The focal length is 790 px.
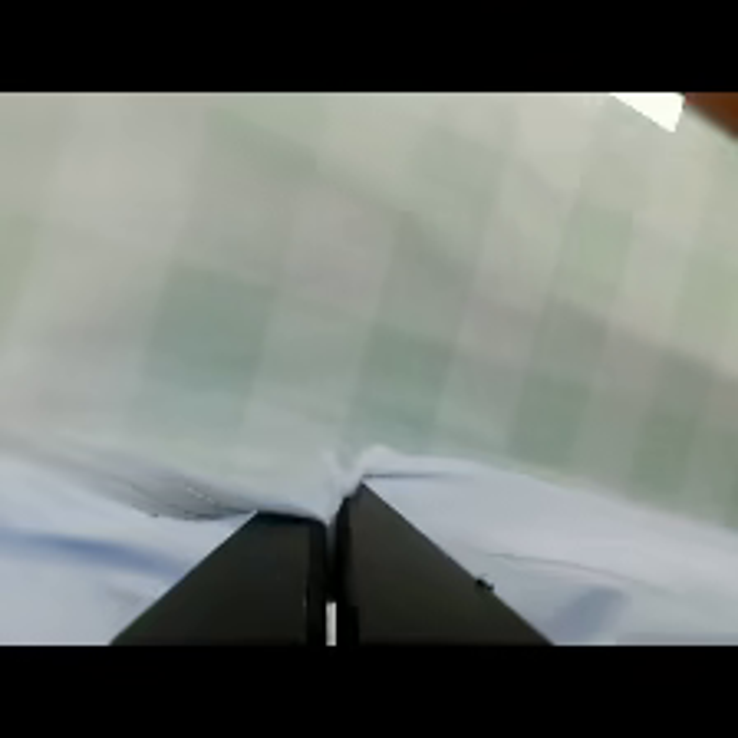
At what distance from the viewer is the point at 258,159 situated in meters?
0.258

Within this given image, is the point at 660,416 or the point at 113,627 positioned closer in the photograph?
the point at 113,627

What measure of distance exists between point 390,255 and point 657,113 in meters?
0.146

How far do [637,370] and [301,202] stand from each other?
0.179m

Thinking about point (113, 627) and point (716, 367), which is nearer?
point (113, 627)

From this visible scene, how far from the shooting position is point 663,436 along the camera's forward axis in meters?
0.369

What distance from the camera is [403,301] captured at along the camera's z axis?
0.292 m

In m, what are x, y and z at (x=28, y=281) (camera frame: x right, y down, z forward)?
(-0.092, -0.029, 0.231)

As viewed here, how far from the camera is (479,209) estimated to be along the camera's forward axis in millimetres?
302

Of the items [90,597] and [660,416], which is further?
[660,416]

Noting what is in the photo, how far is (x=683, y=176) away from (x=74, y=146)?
261 mm

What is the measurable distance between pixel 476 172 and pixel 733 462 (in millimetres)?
211

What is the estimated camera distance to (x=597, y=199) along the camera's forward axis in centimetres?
33.0

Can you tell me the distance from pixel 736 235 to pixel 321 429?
23.1 centimetres

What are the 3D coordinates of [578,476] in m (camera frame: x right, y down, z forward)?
(0.103, 0.041, 0.347)

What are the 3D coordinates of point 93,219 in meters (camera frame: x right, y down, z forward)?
(-0.075, -0.049, 0.237)

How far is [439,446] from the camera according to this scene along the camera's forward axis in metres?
0.309

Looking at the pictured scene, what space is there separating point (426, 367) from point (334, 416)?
0.139ft

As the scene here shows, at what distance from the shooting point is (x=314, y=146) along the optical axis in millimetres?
267

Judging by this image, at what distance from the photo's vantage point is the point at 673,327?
0.363 metres

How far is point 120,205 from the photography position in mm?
240
